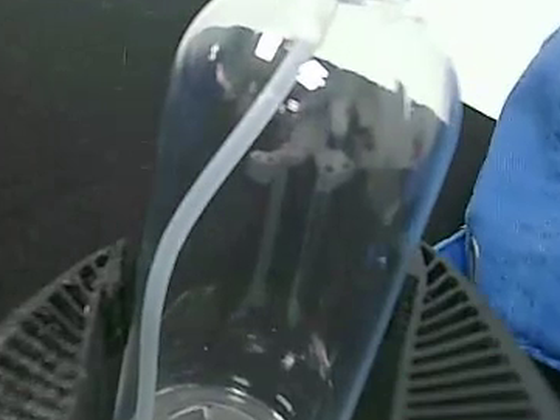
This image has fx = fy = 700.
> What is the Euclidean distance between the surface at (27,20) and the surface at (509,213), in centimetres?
Approximately 21.4 cm.
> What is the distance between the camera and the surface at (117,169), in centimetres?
Approximately 22.2 cm.
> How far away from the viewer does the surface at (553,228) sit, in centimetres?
Approximately 18.5 cm.
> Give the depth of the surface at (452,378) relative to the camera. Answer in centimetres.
Approximately 9.6 cm.
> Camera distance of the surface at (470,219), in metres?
Approximately 0.202 m.
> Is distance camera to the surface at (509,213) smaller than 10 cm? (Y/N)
N.
